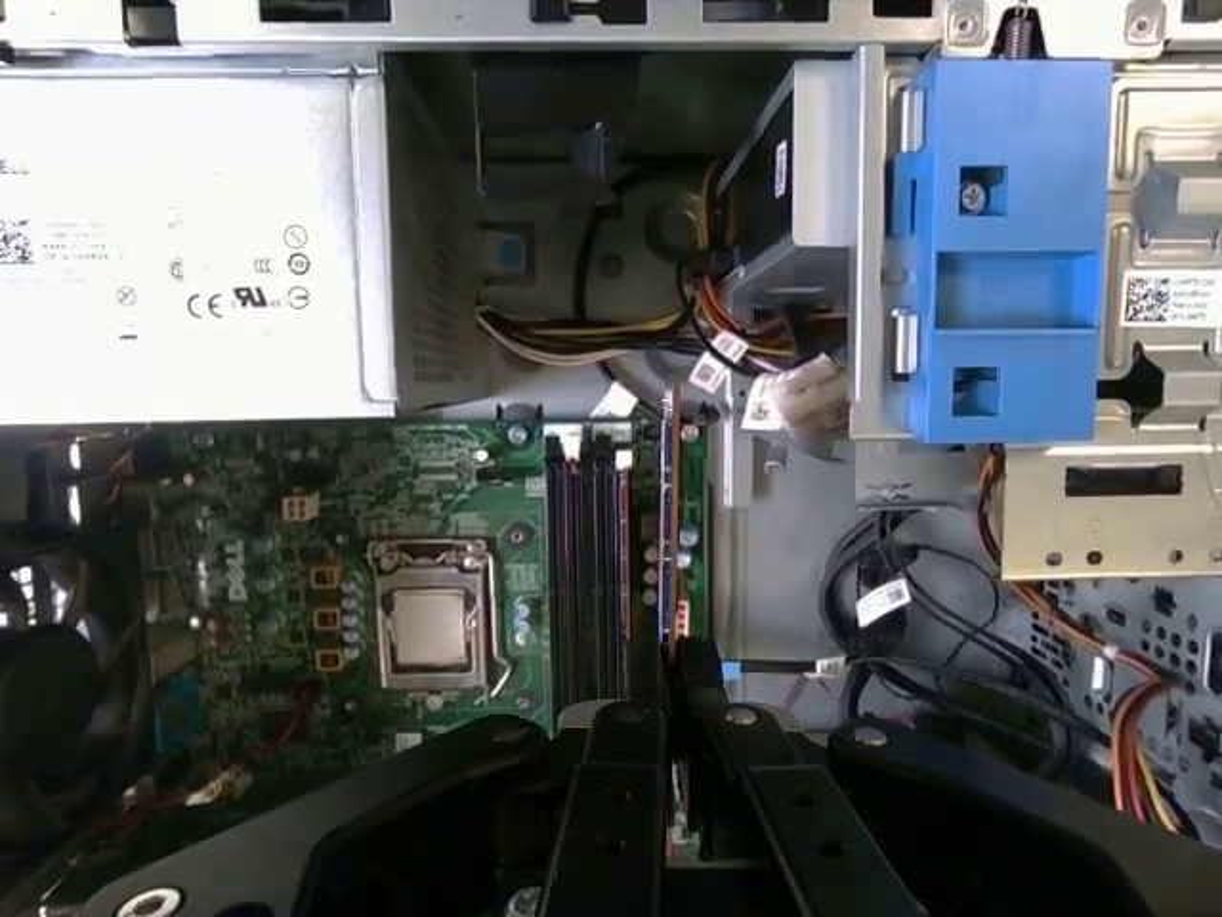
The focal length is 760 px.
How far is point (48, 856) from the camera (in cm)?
22.7
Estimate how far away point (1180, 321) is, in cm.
17.4
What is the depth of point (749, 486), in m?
0.329
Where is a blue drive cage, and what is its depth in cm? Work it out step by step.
Position in the image: (999, 201)
Opposite edges: (995, 439), (1003, 61)
Apparent span = sqrt((1003 - 995)^2 + (439 - 61)^2) = 378 px
Actual span ≈ 8.1 cm
Depth = focal length * actual span / apparent span = 760 * 8.1 / 378 = 16.3 cm
